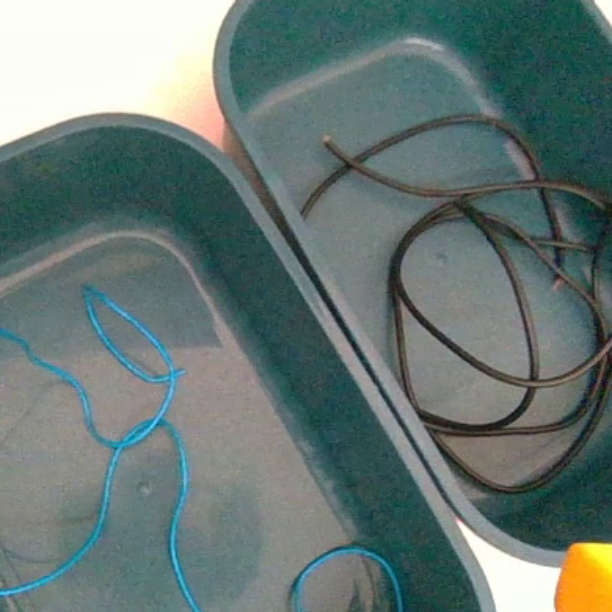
<question>by how far is the dark teal plastic tray at 355,58 above or below the gripper axis in the wrist cam image</question>
<answer>7.0cm up</answer>
<question>The dark teal plastic tray at 355,58 sideways from the fingers: how far?</question>
<answer>5.4cm right</answer>
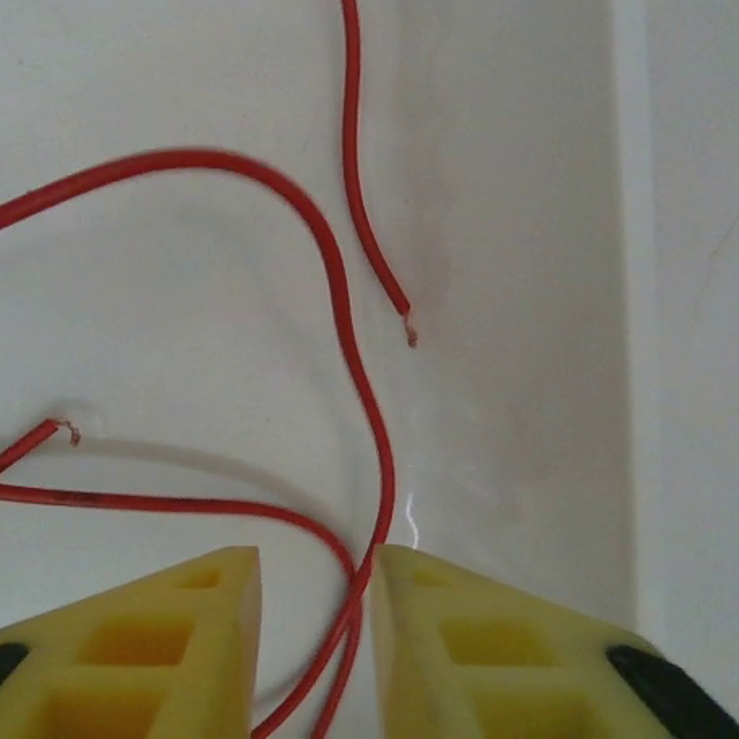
<question>by how far is the white plastic tray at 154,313 above or below the gripper axis in the wrist cam image</question>
<answer>2.0cm up</answer>
<question>The white plastic tray sideways from the fingers: how far?</question>
<answer>3.4cm left</answer>
